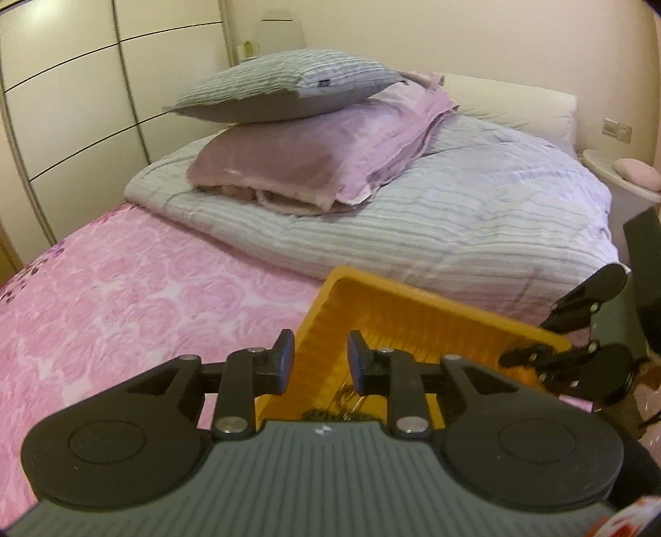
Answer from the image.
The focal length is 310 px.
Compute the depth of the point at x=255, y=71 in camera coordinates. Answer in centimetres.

48.3 cm from the camera.

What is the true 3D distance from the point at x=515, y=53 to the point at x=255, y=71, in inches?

Looks like 52.3 in.

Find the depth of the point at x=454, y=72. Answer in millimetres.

The point at x=454, y=72 sits about 1265 mm away.

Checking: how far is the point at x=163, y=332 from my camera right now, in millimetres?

Approximately 483 mm.

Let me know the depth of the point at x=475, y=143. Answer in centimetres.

Maybe 74.3 cm.

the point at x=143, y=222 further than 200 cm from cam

no

